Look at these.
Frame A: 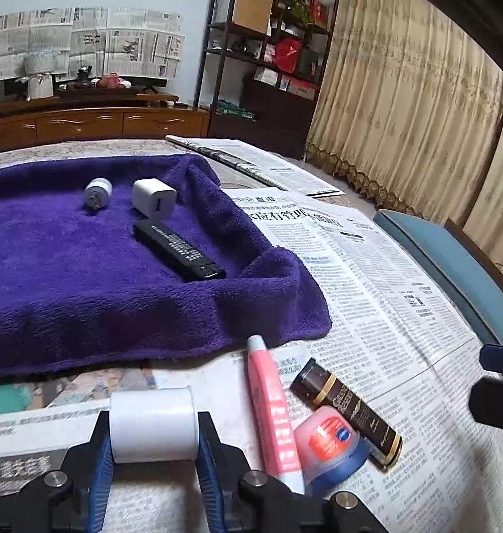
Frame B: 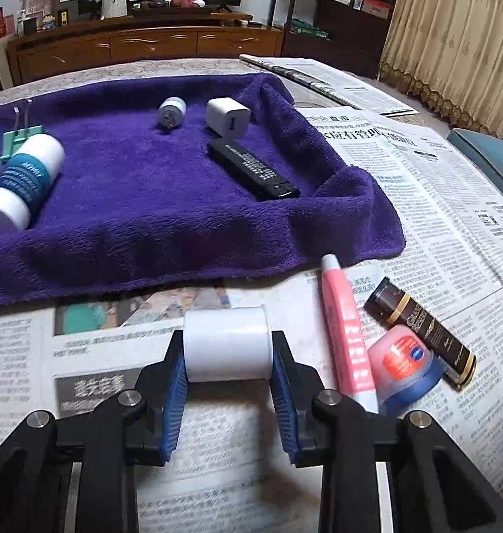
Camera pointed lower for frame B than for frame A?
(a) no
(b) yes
b
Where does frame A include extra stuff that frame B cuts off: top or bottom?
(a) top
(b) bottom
a
